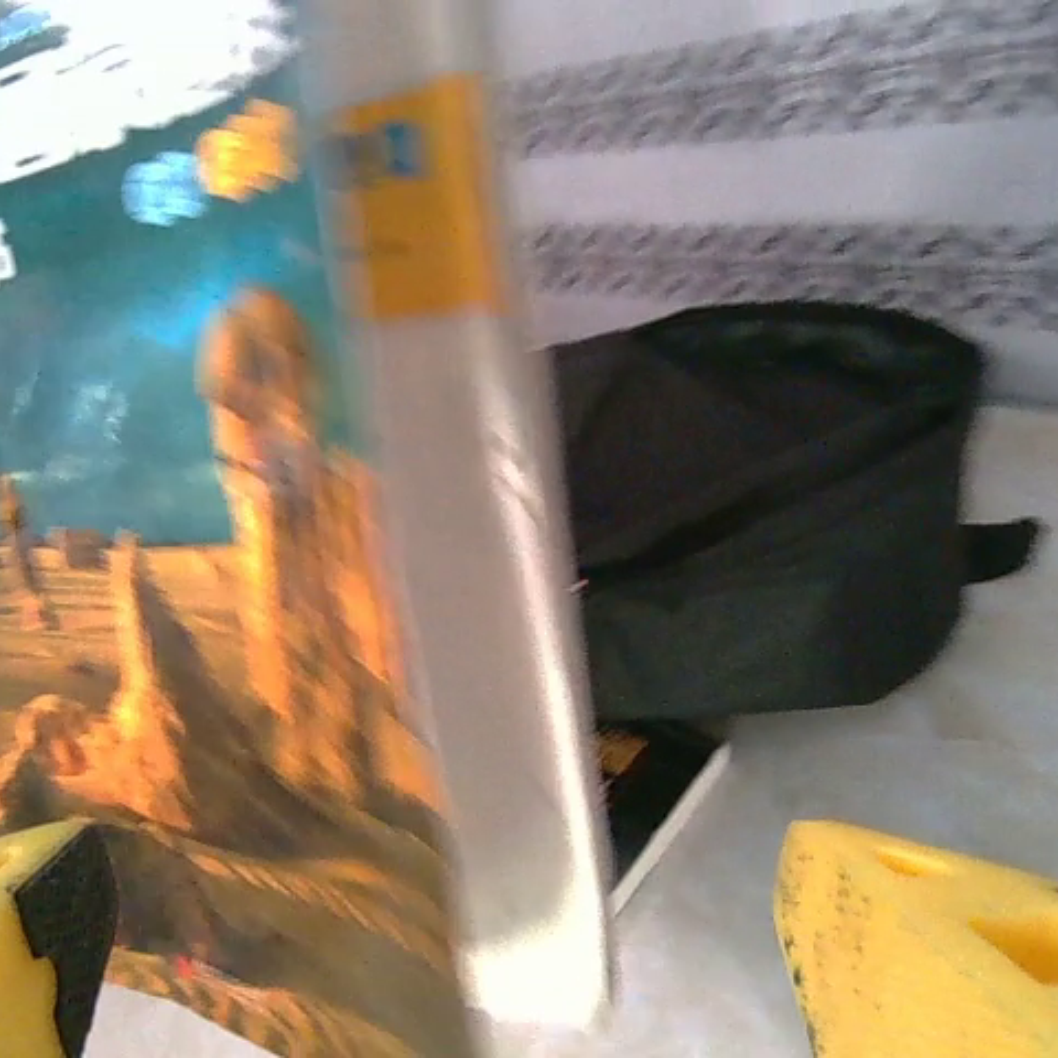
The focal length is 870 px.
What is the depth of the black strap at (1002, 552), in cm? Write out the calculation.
Physical size ≈ 2.9 cm
Edges: (999, 523), (1005, 576)
Apparent size = sqrt((1005 - 999)^2 + (576 - 523)^2) = 53 px
Distance from the camera = focal length * physical size / apparent size = 870 * 2.9 / 53 = 47.6 cm
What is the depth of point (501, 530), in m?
0.137
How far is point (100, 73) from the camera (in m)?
0.141
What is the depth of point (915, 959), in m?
0.067
